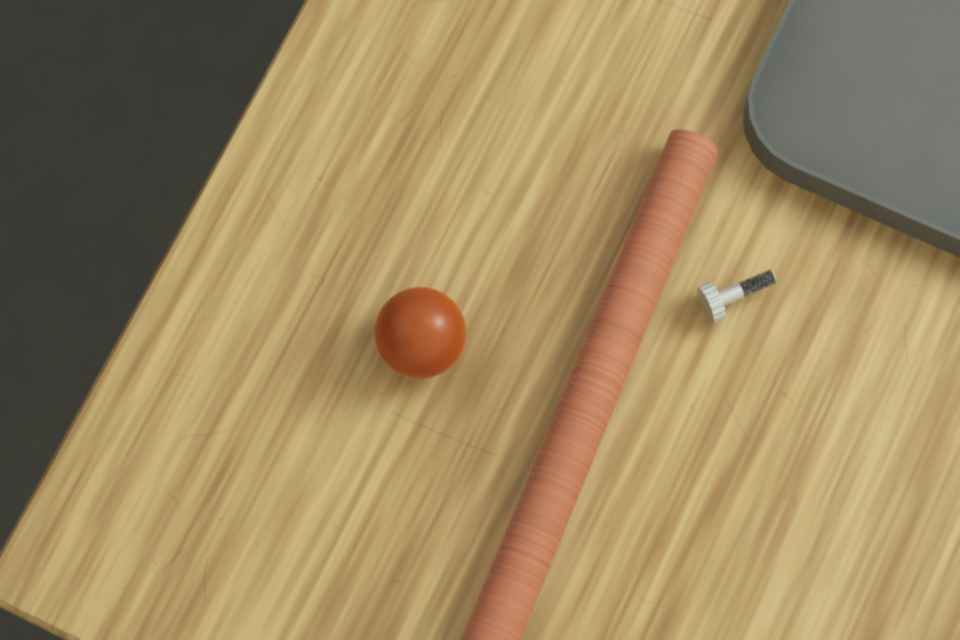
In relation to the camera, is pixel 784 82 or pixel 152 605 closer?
pixel 152 605

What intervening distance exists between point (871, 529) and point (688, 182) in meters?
0.183

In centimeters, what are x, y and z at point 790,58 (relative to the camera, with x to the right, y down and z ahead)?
(15.3, -12.8, 106.7)

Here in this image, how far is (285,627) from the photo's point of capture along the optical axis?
991 mm

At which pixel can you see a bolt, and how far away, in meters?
(730, 294), 1.022 meters

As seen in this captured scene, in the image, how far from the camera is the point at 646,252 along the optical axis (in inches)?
39.97

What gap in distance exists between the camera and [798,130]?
41.60 inches

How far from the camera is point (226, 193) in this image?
1.049m

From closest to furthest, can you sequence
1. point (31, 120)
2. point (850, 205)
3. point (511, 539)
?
point (511, 539) → point (850, 205) → point (31, 120)

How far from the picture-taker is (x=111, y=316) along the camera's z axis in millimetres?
1899

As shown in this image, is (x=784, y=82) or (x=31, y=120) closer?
(x=784, y=82)

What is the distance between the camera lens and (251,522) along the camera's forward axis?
100.4 centimetres

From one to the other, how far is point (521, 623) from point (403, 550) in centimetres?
6.8

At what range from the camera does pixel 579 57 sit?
1.070m

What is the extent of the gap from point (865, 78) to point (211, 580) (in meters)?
0.398

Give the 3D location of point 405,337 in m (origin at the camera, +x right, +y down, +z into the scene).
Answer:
(-0.034, 0.008, 0.987)

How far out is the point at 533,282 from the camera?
1.037 meters

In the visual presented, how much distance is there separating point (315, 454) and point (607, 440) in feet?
0.448
